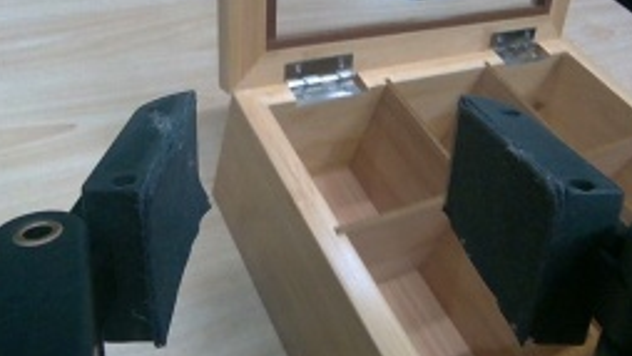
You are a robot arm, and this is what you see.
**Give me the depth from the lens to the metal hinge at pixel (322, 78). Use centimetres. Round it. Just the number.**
26

